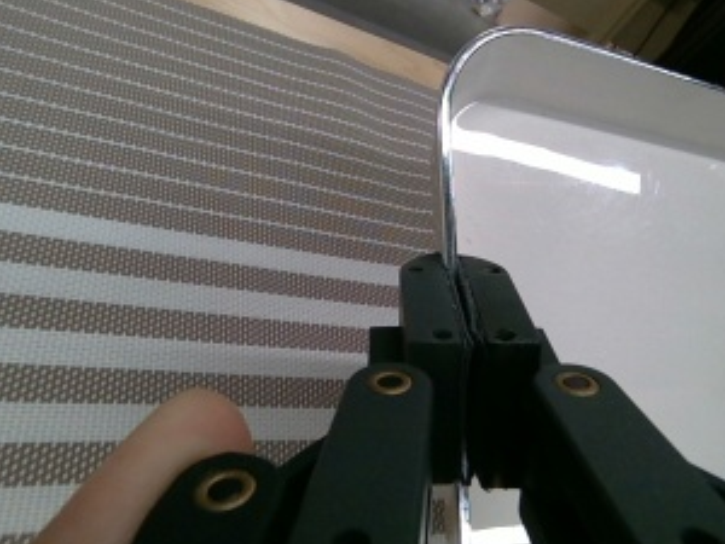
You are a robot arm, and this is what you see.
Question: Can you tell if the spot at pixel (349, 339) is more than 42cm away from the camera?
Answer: no

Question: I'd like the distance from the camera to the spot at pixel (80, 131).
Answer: Roughly 21.1cm.

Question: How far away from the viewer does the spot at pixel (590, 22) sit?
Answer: Depth: 164.0cm.

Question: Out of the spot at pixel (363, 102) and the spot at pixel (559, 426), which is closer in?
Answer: Looks like the spot at pixel (559, 426).

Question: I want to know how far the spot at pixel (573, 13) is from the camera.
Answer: Looks like 166.8cm.

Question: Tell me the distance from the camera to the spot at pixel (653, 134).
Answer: 17.1cm from the camera.

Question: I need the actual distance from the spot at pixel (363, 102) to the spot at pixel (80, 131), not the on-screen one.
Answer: I'd say 14.9cm.

